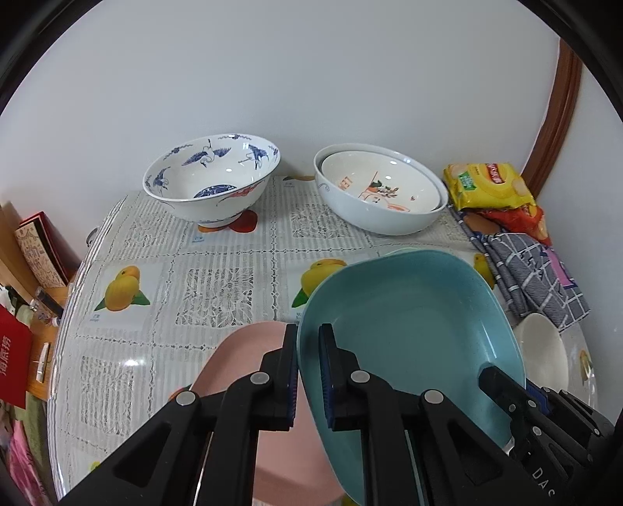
Operator: From this vantage point, how far off is the pink plate located at (241, 350)?
Robot: 18.9 centimetres.
Operator: The pink plate located at (241, 350) is how far from point (287, 435)?
Robot: 8.2 centimetres.
Operator: quick check: point (287, 435) or point (285, 360) closer to cam?
Robot: Point (285, 360).
Operator: Tell me if point (492, 364) is beyond 20 centimetres from the camera.
Robot: No.
Operator: Does the camera see point (406, 459) at a greater distance than point (395, 380)?
Robot: No.
Operator: Point (226, 86) is further than point (427, 279) by how much?
Robot: 10.8 centimetres.
Operator: How far from point (226, 86) is point (285, 360)?
Robot: 38.0 centimetres.
